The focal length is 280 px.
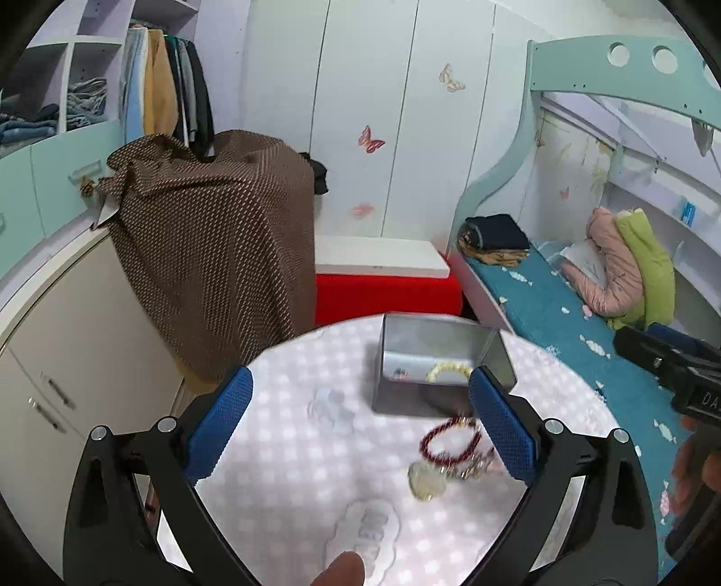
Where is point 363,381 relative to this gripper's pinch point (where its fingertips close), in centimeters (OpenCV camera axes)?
(0.4, 7.2, 18.1)

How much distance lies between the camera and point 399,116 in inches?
42.18

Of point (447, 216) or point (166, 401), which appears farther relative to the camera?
point (447, 216)

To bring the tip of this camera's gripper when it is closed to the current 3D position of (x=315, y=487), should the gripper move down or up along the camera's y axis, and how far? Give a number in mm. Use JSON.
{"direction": "down", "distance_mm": 143}

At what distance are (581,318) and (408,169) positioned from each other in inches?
41.78

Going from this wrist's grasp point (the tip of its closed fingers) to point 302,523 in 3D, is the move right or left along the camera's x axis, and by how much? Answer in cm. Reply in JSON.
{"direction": "left", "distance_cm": 4.9}

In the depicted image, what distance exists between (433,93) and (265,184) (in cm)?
96.9

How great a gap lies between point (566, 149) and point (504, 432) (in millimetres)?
1783

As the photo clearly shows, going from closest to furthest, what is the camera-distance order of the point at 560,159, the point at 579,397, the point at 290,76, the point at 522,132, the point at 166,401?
the point at 579,397 < the point at 166,401 < the point at 290,76 < the point at 522,132 < the point at 560,159

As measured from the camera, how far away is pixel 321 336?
1.198ft

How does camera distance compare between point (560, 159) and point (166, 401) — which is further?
point (560, 159)

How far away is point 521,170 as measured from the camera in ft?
3.988

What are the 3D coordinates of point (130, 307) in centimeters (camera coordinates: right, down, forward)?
(-67.7, 5.2, 60.6)

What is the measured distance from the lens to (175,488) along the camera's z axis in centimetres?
4.0

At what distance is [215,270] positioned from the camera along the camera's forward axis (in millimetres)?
601

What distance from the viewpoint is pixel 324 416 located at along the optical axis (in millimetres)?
268

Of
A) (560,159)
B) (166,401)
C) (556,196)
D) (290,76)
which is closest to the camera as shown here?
(166,401)

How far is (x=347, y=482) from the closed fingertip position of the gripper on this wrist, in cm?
16.2

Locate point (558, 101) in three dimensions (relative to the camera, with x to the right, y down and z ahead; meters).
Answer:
(1.064, -1.014, 0.932)

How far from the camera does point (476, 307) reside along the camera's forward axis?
1145mm

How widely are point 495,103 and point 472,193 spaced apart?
1.655 ft

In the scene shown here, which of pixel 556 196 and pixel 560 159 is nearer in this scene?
pixel 560 159

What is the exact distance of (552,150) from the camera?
1.139 meters

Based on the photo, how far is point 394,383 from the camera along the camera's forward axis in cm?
24.1

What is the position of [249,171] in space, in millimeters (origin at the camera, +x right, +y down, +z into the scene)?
(-254, -270, 556)

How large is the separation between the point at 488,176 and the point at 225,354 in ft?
4.589

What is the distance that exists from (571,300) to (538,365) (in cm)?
99.9
